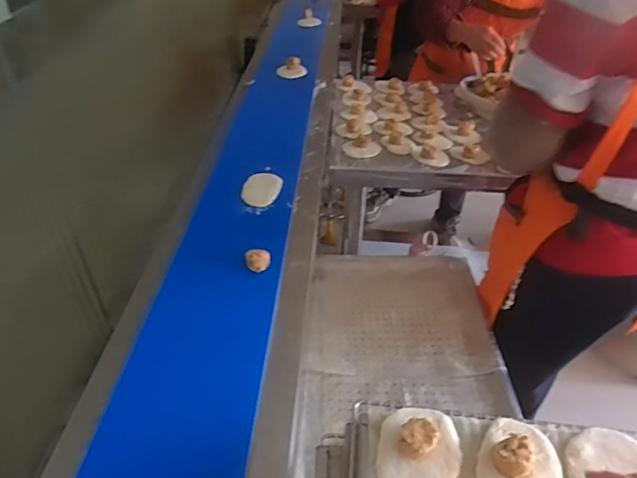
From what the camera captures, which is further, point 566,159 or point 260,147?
point 260,147

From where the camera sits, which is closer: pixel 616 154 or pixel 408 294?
pixel 616 154

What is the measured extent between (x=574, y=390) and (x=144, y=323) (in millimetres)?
1503

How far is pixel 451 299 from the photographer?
3.373 ft

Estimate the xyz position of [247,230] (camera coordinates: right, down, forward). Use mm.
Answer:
(-137, -17, 918)

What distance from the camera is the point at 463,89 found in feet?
4.97

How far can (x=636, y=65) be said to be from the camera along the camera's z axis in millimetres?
604

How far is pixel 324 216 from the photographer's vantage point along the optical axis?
221.1 centimetres

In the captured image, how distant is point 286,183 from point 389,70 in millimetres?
1543

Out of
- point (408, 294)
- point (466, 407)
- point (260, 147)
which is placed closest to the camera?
point (466, 407)

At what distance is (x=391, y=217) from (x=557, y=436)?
71.41 inches

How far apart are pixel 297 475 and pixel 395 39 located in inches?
81.64

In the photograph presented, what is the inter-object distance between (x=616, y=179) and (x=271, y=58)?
4.333 feet

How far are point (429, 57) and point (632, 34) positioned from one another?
1.29 meters

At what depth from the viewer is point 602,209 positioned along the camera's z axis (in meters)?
0.75

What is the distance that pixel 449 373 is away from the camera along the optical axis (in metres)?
0.89

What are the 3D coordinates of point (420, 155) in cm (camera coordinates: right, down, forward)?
(27.0, -22.1, 126.1)

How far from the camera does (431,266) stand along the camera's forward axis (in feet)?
3.51

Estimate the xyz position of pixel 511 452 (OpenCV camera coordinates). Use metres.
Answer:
(0.200, 0.221, 0.494)

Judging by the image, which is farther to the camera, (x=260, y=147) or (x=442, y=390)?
(x=260, y=147)

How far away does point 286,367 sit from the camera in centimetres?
70.6

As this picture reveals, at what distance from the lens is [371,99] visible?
5.091 ft

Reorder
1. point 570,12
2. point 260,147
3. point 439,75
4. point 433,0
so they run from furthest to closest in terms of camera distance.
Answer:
point 439,75, point 433,0, point 260,147, point 570,12
